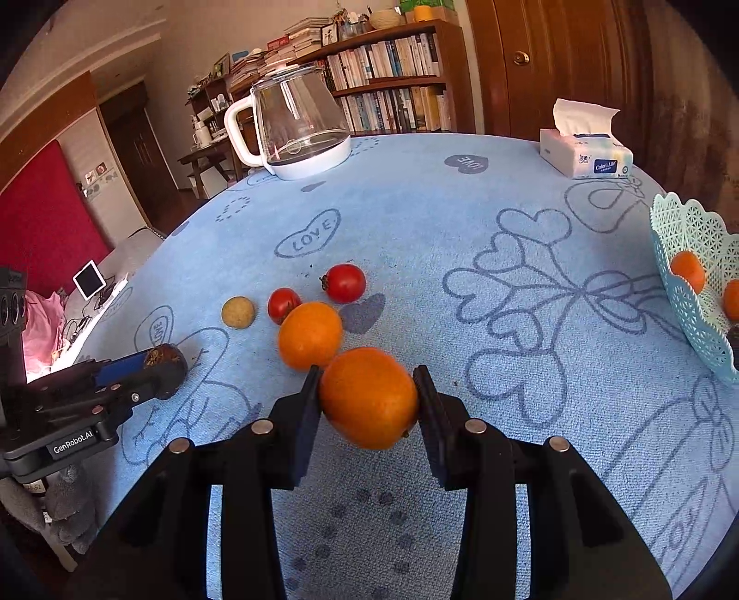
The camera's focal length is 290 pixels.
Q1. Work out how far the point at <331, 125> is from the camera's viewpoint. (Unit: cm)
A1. 39.2 cm

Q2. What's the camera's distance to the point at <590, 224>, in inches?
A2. 8.1 in

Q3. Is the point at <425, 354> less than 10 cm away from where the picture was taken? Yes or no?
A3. No

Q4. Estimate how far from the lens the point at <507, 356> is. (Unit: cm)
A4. 15.0 cm

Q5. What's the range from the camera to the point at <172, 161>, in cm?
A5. 356.2 cm

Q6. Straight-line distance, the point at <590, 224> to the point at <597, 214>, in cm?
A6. 2.9 cm

